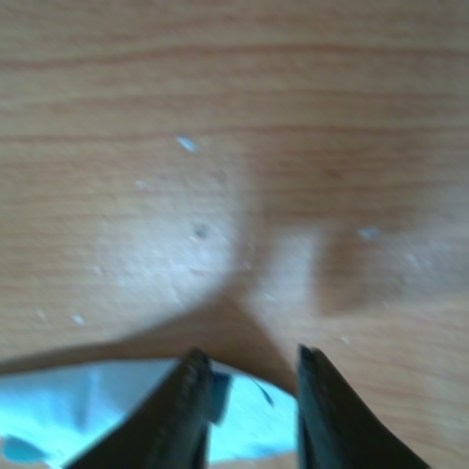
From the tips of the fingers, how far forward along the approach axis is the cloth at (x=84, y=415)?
2.0 centimetres
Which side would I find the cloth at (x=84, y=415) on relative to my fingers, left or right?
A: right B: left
B
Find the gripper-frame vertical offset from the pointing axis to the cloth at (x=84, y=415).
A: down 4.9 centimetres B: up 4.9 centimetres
A
